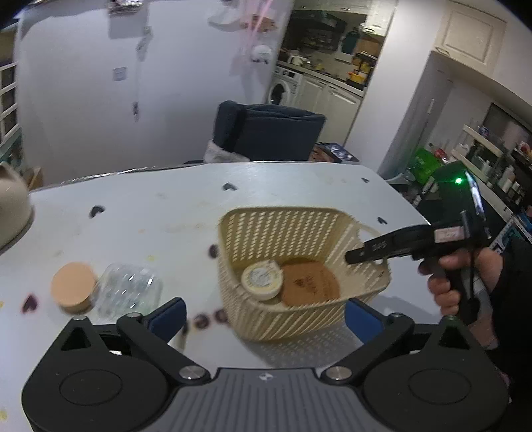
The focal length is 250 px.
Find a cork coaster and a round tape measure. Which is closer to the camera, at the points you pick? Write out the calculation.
Cork coaster: pixel (309, 282), depth ≈ 34.4 cm
Round tape measure: pixel (262, 279), depth ≈ 30.8 cm
Depths: 30.8 < 34.4
Answer: round tape measure
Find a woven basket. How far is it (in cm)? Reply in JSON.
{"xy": [299, 319], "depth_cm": 22.5}
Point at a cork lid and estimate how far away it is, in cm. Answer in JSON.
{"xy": [71, 290], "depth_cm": 22.9}
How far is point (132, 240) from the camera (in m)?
0.328
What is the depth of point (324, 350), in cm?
28.4
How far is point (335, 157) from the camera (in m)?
1.766
